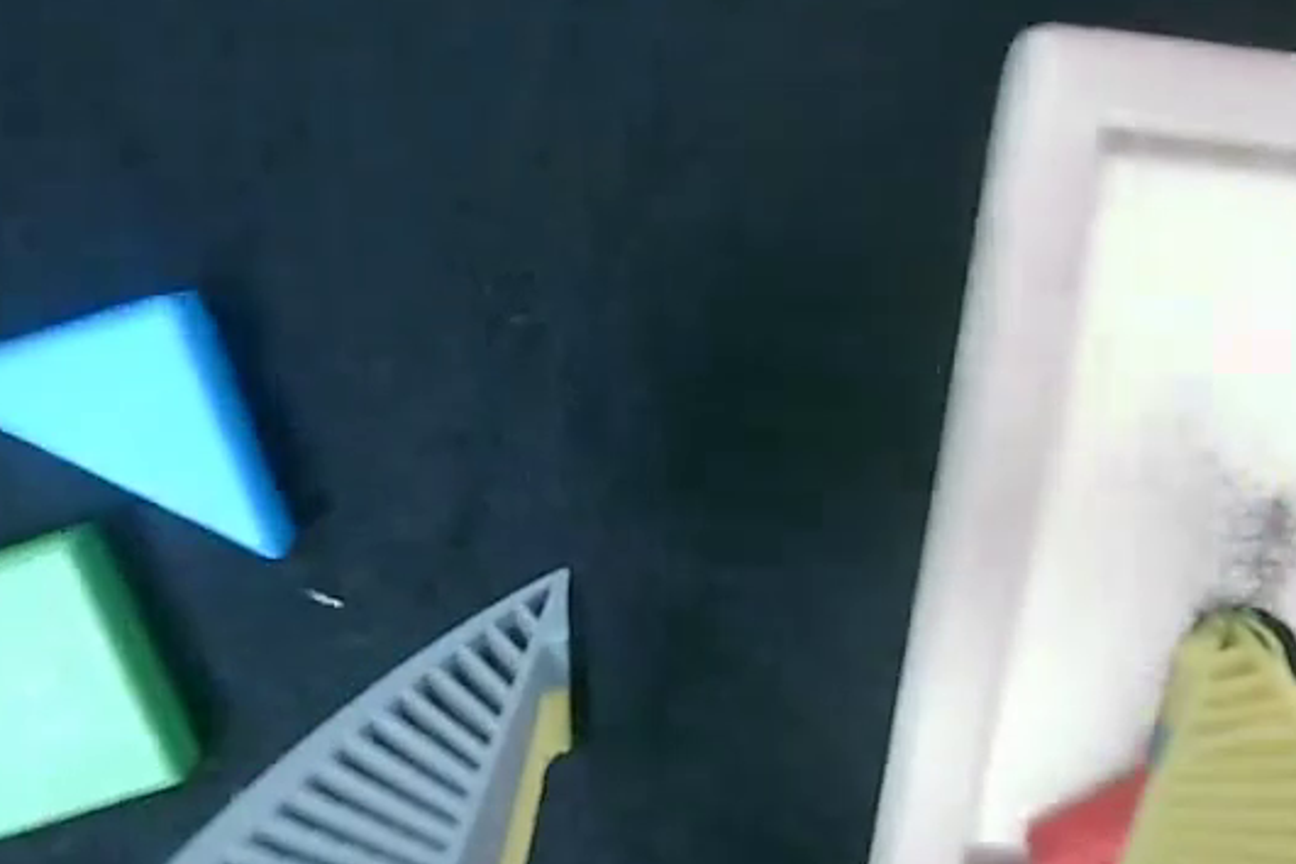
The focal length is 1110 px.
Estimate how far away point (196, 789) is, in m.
0.15
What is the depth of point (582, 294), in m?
0.14
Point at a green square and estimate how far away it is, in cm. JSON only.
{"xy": [23, 684], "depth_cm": 14.0}
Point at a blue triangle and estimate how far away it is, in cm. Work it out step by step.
Position in the image: (115, 416)
Edges: (94, 474), (182, 291)
Span in the image = √((182 - 94)² + (474 - 291)²) = 203 px
Real span ≈ 2.5 cm
Depth = focal length × real span / span in the image = 1110 × 2.5 / 203 = 13.7 cm
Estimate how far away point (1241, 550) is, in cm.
14.1
